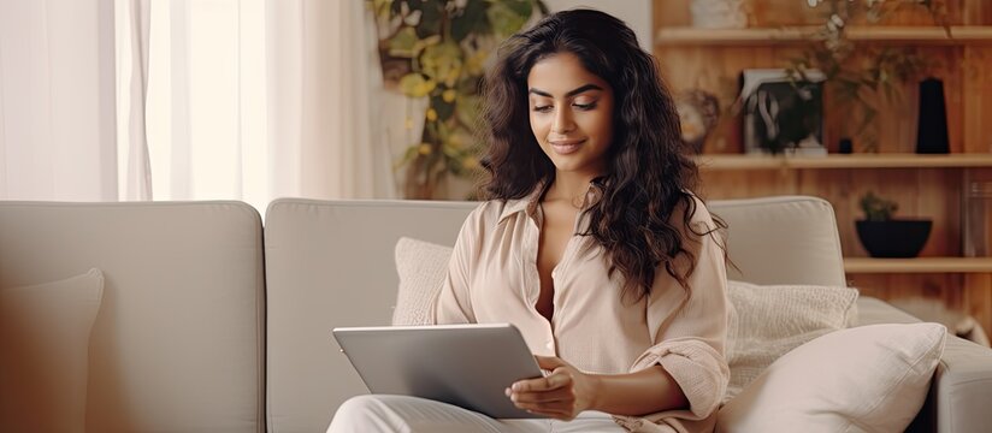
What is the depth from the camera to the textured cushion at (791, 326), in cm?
226.0
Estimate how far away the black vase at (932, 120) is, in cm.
437.5
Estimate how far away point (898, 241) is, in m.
4.363
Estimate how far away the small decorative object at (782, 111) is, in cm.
437.9
